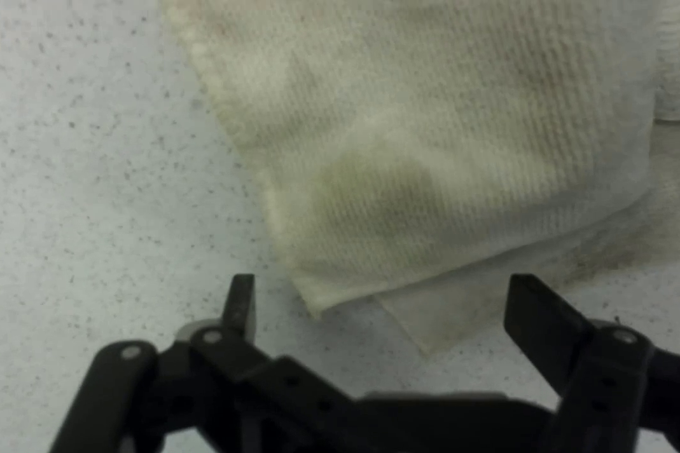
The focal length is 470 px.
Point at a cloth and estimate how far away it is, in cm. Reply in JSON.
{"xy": [420, 159], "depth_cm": 13.3}
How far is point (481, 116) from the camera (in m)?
0.122
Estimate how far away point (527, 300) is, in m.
0.144
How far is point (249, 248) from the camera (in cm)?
18.2
